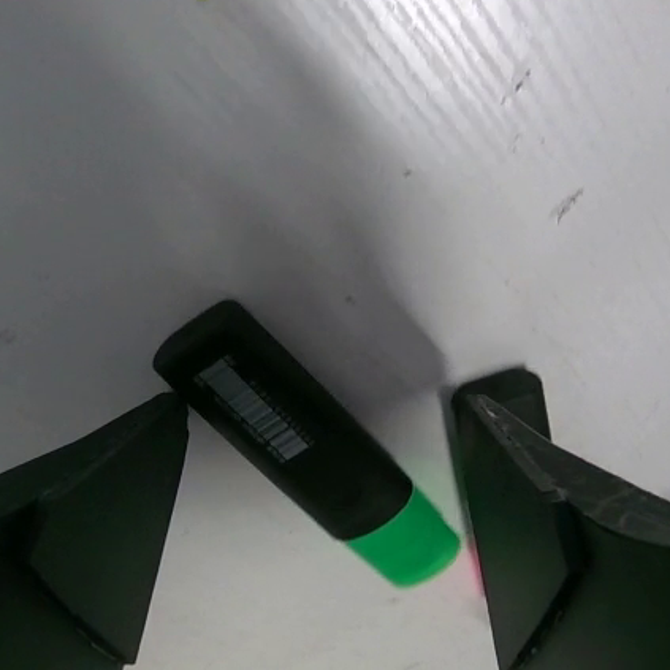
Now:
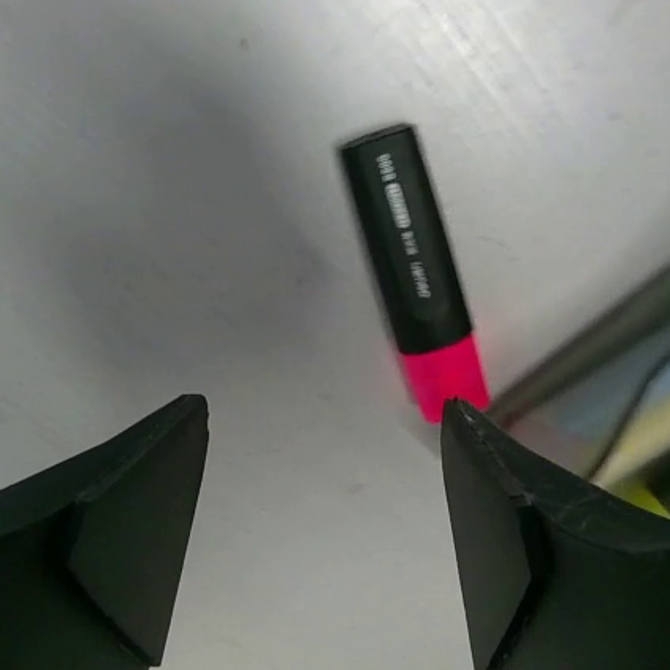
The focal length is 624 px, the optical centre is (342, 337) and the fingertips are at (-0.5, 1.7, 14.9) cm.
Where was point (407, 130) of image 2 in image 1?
[529, 374]
